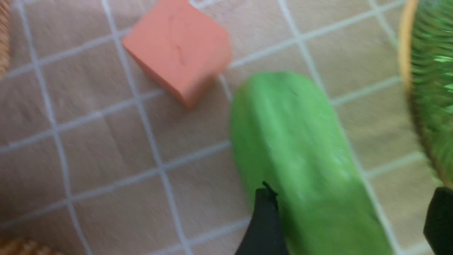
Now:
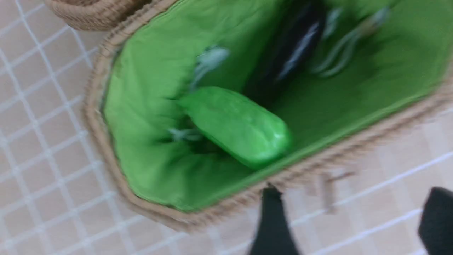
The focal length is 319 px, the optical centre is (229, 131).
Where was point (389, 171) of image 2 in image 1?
out of view
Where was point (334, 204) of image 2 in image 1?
out of view
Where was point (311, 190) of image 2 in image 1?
out of view
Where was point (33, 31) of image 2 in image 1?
out of view
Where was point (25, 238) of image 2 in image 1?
out of view
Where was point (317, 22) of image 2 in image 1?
out of view
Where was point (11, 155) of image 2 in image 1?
out of view
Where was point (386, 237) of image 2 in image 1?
out of view
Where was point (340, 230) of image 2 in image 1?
out of view
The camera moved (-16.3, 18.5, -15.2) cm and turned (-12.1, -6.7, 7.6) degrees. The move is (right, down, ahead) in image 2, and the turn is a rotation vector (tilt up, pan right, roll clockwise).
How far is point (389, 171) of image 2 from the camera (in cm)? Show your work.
In image 1: out of view, so can't triangulate
Depth ≈ 32.0 cm
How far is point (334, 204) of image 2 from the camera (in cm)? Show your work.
In image 1: out of view, so can't triangulate
Depth ≈ 32.8 cm
